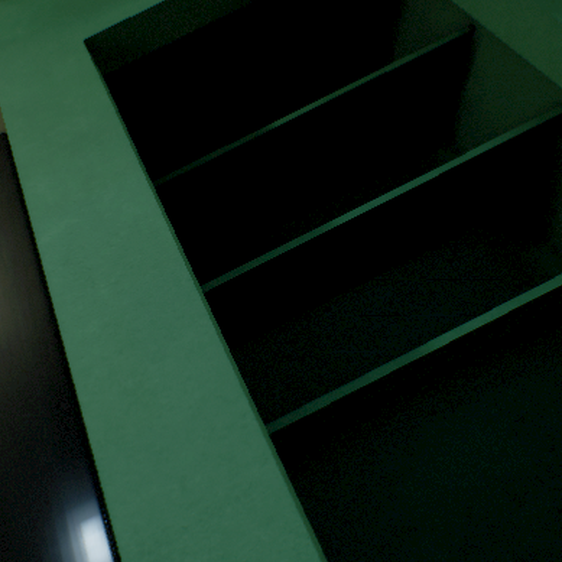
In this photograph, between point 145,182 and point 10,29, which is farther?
point 10,29

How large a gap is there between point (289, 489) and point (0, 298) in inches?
28.3

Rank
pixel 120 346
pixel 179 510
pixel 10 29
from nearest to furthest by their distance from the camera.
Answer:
pixel 179 510
pixel 120 346
pixel 10 29

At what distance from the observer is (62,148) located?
1.01 metres

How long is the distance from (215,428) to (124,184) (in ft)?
1.78

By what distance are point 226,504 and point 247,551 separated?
65mm

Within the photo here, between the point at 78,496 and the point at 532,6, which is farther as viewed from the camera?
the point at 532,6

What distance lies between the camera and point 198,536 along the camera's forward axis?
67 cm

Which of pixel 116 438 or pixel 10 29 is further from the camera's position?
pixel 10 29

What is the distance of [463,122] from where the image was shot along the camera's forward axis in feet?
5.48

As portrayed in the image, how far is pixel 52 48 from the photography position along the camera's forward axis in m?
1.17

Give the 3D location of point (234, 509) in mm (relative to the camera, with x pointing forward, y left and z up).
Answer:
(680, 73, -330)

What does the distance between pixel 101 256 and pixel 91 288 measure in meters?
0.07

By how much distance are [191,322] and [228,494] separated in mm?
279

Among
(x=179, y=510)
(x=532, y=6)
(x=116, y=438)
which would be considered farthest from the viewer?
(x=532, y=6)

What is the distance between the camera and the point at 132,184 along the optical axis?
0.95 metres

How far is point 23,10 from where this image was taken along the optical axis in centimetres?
125

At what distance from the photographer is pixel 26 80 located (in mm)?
1124

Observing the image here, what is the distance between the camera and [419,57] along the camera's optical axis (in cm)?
138

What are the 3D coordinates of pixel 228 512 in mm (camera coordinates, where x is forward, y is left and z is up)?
(678, 81, -334)

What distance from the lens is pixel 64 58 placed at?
3.75ft

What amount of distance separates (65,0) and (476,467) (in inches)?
69.0

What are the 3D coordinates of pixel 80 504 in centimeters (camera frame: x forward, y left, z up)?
(77, 35, -38)
